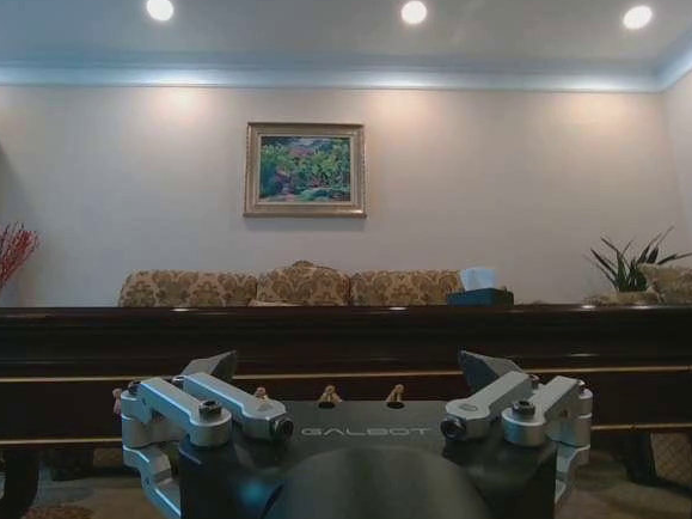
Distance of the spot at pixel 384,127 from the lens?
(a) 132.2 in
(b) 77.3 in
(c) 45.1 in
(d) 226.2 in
(a) 132.2 in
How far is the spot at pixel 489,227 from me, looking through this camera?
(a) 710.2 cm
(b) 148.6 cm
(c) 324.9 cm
(c) 324.9 cm
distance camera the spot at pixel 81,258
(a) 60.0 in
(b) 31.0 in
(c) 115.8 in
(c) 115.8 in
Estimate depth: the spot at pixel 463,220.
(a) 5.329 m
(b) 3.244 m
(b) 3.244 m
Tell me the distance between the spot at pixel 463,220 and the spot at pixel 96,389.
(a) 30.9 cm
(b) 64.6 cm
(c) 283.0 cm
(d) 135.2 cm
(c) 283.0 cm
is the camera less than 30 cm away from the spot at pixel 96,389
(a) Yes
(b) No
(b) No
